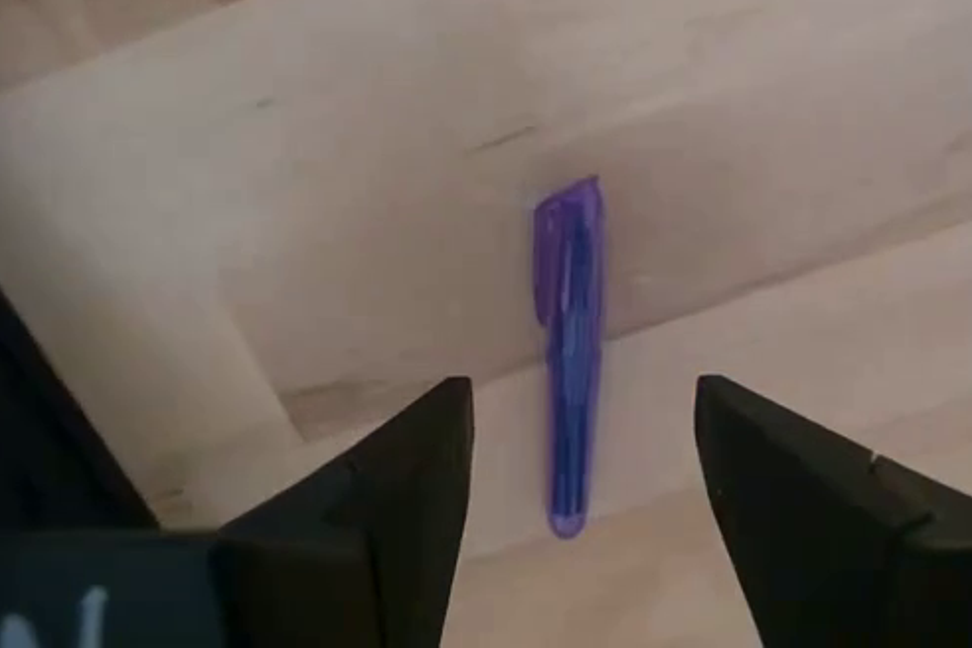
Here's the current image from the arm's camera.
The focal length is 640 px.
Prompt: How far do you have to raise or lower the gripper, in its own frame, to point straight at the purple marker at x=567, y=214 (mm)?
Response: up 26

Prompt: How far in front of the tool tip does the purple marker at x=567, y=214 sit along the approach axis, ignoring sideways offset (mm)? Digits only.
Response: 35

